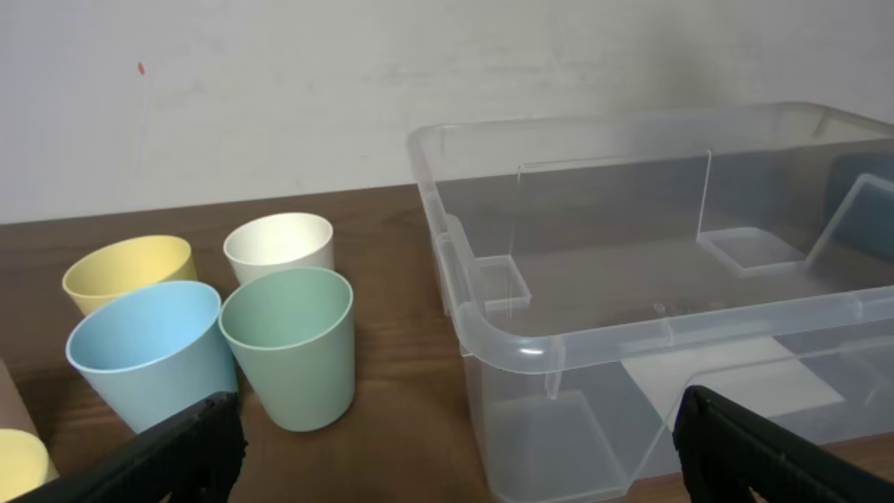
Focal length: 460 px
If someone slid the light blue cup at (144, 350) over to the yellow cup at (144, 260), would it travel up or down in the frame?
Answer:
Up
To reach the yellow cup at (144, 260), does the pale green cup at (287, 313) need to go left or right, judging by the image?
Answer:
Left
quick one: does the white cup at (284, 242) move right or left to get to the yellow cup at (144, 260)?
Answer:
Left
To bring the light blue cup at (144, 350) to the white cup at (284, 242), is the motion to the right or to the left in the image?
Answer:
Right
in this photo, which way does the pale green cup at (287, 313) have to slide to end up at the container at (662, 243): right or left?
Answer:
Right
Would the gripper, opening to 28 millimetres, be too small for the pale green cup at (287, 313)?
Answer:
Yes
